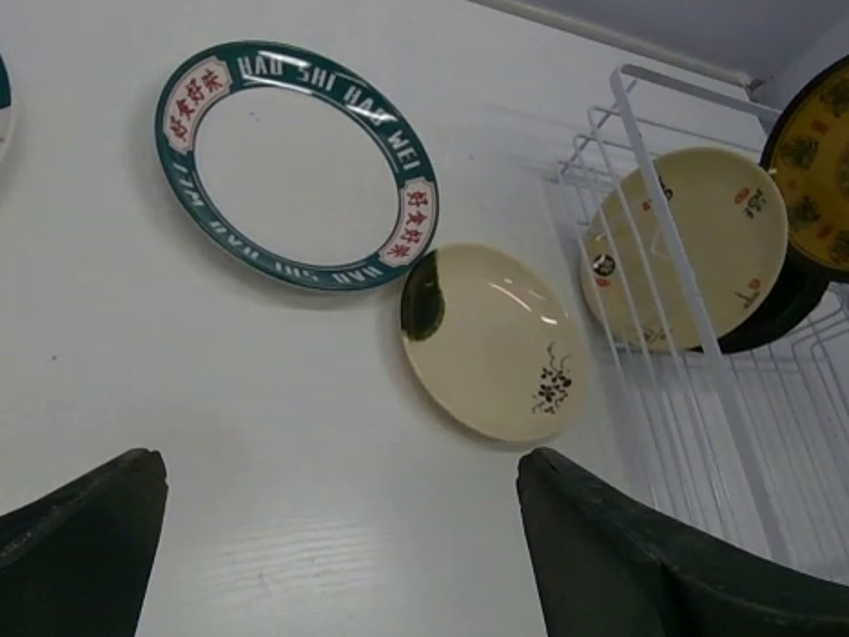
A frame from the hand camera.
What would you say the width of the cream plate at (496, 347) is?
Probably around 5.9 inches.
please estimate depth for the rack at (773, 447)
The depth is 23.7 inches.
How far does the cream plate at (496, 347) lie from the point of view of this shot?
Estimated at 19.8 inches.
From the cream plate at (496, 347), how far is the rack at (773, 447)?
Roughly 11.2 inches in a straight line.
